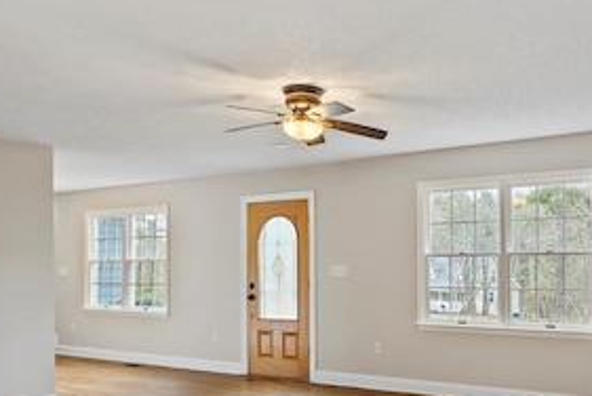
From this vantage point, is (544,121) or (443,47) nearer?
(443,47)

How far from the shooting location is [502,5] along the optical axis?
268 cm

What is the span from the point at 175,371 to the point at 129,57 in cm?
505

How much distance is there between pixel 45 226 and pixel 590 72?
484cm

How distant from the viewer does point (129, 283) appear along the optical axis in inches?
340

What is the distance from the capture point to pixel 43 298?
5992 mm

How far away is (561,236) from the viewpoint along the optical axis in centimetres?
505

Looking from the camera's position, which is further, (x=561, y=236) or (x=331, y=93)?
(x=561, y=236)

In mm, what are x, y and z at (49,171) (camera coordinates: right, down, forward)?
(-2177, -195, 6158)

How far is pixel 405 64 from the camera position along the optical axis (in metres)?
3.49

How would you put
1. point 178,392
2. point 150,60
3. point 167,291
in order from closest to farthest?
point 150,60 < point 178,392 < point 167,291

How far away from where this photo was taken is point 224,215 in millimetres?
7717

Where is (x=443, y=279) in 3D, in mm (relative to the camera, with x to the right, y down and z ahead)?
(1464, 803, 5811)

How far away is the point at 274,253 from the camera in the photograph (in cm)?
727

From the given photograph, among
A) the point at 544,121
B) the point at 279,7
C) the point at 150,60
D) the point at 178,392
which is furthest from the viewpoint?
the point at 178,392

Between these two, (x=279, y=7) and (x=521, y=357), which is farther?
(x=521, y=357)

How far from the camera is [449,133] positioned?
517 cm

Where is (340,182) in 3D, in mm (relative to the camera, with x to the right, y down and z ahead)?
(515, -152, 6687)

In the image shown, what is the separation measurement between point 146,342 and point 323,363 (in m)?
2.77

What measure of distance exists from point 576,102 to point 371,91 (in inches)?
57.0

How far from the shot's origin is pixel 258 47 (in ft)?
10.9

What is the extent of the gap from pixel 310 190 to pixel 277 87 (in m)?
3.04

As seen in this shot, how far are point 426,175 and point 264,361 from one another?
297 centimetres
